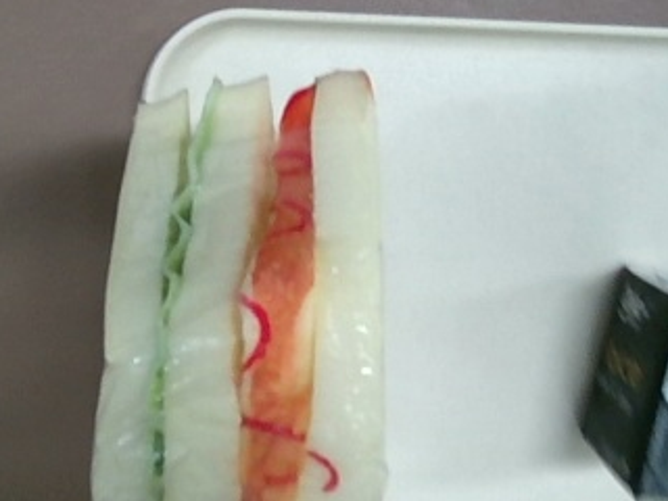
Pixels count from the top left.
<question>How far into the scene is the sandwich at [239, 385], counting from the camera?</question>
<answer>approximately 12.0 cm</answer>
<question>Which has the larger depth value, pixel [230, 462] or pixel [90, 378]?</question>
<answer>pixel [90, 378]</answer>
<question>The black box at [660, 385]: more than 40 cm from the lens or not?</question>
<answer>no</answer>
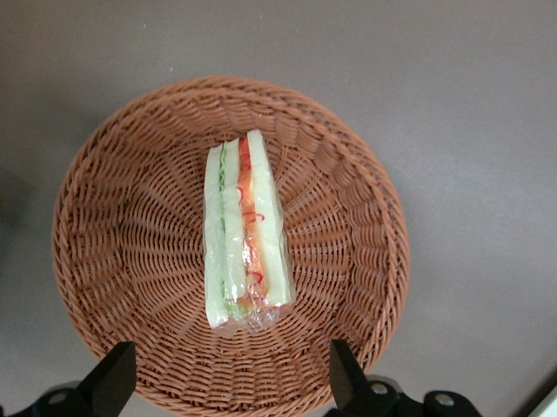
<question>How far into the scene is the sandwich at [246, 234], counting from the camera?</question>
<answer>approximately 24.3 cm</answer>
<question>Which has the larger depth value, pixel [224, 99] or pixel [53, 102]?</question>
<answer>pixel [53, 102]</answer>
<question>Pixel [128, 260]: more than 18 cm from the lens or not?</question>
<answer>yes</answer>
